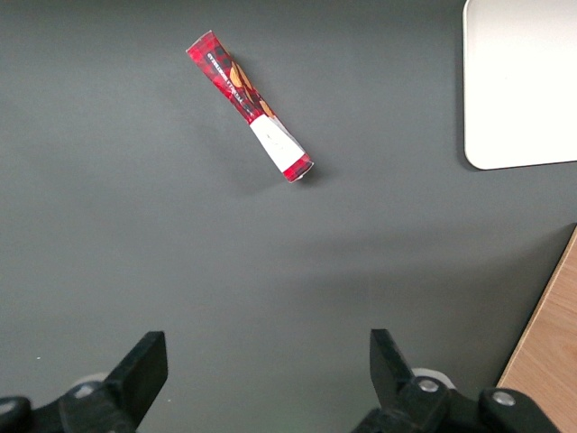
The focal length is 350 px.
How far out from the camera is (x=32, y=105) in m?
0.535

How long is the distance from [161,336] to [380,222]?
0.475 m

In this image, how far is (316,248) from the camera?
58.1 centimetres

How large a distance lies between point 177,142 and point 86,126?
143 millimetres

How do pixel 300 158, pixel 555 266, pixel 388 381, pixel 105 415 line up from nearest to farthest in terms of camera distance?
1. pixel 105 415
2. pixel 388 381
3. pixel 300 158
4. pixel 555 266

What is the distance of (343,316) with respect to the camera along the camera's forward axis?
0.604m

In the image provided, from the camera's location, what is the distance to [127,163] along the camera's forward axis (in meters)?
0.553

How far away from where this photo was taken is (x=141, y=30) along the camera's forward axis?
1.693ft

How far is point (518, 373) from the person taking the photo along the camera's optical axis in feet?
1.893

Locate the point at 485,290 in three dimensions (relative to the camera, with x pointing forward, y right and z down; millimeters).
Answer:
(597, 334, 118)

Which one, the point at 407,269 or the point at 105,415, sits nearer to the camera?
the point at 105,415

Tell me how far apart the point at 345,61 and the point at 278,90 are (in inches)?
4.36

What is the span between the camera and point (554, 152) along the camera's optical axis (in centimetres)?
54.9

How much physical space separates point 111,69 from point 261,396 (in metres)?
0.599

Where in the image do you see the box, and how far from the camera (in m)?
(251, 106), 0.438 m

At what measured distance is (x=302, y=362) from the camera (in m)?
0.620

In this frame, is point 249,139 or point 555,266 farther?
point 555,266

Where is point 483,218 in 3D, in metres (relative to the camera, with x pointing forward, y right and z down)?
(0.573, 0.317, -0.004)
